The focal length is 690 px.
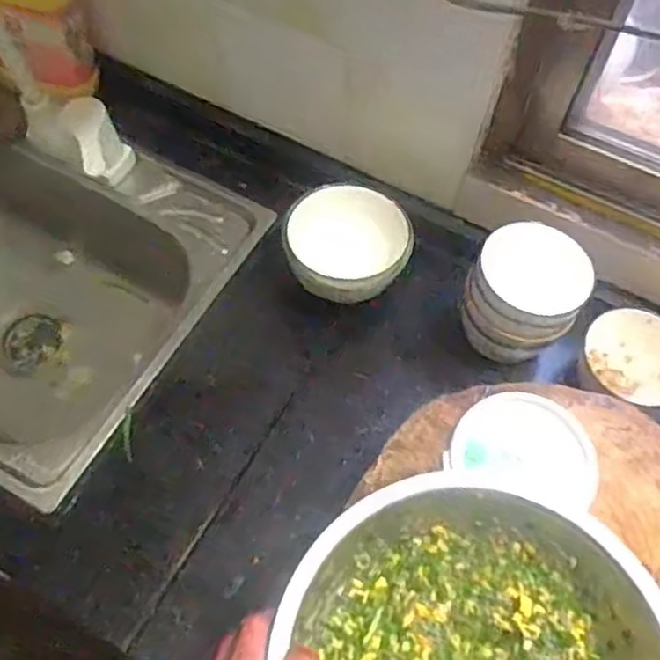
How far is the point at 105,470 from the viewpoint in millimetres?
664

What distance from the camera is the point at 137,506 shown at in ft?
2.128

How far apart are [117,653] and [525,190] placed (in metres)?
0.575

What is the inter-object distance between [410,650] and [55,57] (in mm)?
750

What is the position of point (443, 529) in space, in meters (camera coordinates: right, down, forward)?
(0.090, 0.159, 0.552)

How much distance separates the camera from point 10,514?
63.1 centimetres

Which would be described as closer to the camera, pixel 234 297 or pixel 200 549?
pixel 200 549

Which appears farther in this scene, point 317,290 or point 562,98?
point 317,290

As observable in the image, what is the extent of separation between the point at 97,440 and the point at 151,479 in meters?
0.068

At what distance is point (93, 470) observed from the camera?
0.663 m

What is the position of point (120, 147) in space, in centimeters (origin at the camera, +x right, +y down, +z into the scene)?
(-24.5, -21.3, 80.7)

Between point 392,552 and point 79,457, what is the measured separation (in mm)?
319

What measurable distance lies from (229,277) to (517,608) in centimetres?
45.1

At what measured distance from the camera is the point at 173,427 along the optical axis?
0.683m

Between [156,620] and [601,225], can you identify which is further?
[601,225]

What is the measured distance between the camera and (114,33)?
2.731 feet

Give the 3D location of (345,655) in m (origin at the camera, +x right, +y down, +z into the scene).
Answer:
(0.011, 0.237, 0.504)

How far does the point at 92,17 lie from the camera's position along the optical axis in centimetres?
82.3

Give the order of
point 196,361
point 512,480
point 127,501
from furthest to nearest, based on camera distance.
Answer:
point 196,361 > point 127,501 > point 512,480

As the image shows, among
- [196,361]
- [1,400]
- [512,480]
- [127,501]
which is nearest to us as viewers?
[512,480]

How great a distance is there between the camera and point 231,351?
28.52 inches

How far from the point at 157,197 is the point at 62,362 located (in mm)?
267

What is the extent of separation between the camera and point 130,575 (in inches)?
24.35
